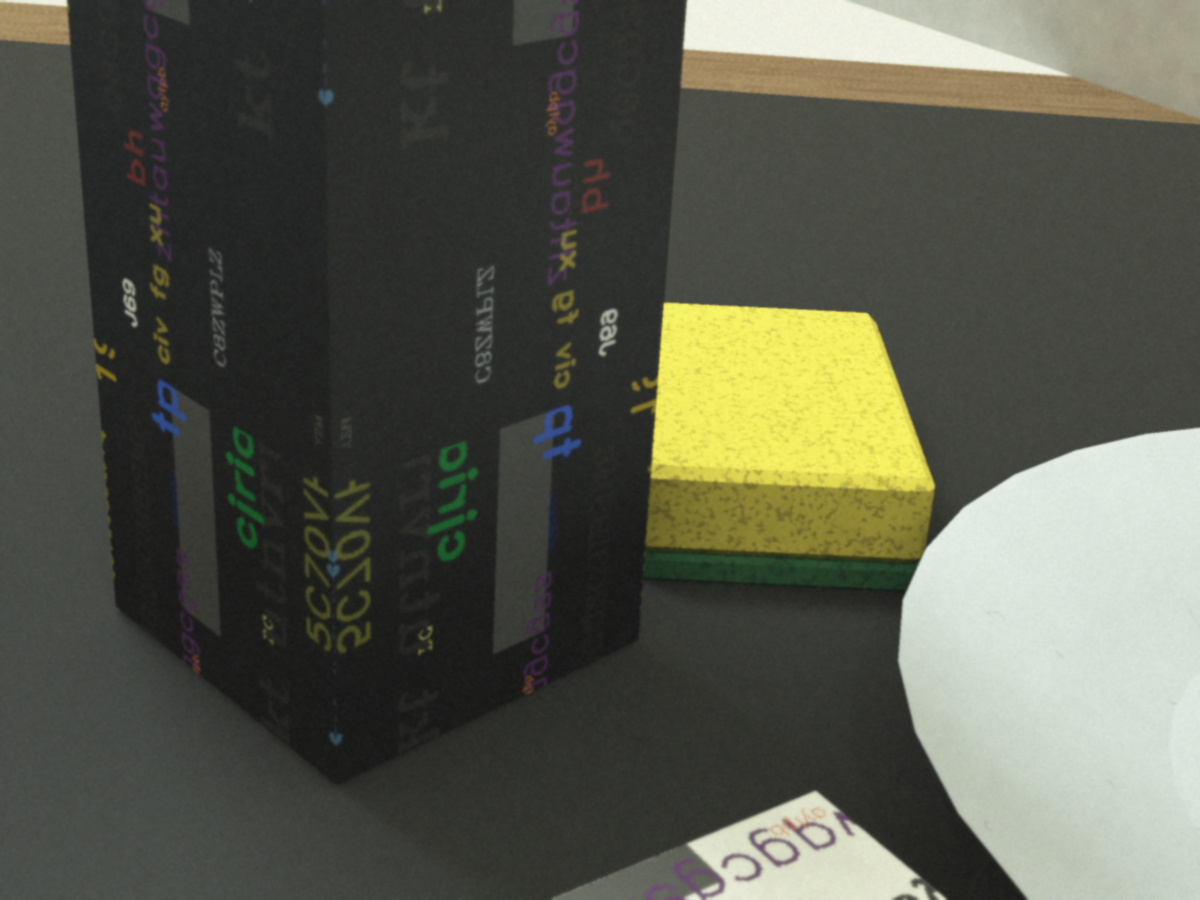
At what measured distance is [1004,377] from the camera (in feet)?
1.44

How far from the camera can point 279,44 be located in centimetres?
23.3

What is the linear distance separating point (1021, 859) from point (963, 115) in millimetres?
459

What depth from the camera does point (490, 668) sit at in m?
0.29

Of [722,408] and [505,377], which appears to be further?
[722,408]

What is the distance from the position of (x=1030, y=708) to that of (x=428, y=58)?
141 millimetres

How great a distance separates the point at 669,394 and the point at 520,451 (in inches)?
3.35

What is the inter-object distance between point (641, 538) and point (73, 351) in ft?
0.59

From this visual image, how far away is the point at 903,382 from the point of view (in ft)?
1.42

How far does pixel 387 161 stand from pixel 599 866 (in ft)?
0.36

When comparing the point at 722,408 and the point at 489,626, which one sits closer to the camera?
the point at 489,626

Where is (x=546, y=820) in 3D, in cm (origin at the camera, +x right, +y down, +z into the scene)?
(-0.8, 5.8, 27.5)

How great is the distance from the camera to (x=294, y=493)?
263mm

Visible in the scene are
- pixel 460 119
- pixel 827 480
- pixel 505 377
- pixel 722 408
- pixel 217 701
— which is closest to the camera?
pixel 460 119

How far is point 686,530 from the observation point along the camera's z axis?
0.34 metres

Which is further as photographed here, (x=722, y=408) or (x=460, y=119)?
(x=722, y=408)

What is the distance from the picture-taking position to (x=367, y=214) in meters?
0.24

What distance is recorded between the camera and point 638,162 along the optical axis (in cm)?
27.5

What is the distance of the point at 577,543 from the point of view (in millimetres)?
298

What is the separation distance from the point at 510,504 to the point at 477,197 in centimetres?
5.4

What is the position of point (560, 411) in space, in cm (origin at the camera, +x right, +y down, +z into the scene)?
(-0.6, -0.6, 28.3)

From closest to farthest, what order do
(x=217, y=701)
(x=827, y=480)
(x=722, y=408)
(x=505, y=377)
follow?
(x=505, y=377) → (x=217, y=701) → (x=827, y=480) → (x=722, y=408)

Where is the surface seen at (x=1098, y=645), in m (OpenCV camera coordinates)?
(0.088, 0.035, 0.311)
